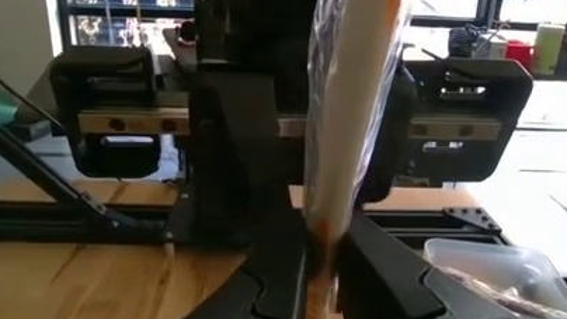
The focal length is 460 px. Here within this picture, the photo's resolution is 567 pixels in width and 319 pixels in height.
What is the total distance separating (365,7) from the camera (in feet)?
0.237

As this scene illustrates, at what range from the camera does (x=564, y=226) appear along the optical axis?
2.385 m

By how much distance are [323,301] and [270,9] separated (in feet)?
0.398

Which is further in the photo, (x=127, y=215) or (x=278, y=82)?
(x=127, y=215)

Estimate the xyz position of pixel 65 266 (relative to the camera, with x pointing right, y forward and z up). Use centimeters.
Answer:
(-25.7, 53.6, -12.5)

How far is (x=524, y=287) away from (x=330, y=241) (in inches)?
17.37

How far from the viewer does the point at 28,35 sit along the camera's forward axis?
10.543 feet

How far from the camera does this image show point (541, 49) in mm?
2089

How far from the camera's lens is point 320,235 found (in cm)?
9.3

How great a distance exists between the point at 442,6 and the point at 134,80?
11.540 ft

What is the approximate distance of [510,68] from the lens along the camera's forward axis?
182 mm

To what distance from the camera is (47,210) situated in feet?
2.024

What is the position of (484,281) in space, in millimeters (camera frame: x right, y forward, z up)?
(203, 462, -123)

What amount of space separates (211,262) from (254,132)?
0.429 m

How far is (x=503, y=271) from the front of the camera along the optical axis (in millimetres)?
473

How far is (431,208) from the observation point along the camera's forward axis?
67.3 cm

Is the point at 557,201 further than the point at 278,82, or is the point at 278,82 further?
the point at 557,201

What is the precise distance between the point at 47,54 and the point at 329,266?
3.660 metres

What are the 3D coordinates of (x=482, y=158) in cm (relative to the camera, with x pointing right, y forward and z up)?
(8.8, 20.2, 0.1)

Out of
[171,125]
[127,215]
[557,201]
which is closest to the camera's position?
[171,125]

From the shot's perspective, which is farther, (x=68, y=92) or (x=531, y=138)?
(x=531, y=138)

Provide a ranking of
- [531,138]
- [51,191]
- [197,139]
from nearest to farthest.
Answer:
1. [197,139]
2. [51,191]
3. [531,138]

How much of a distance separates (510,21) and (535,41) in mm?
1423
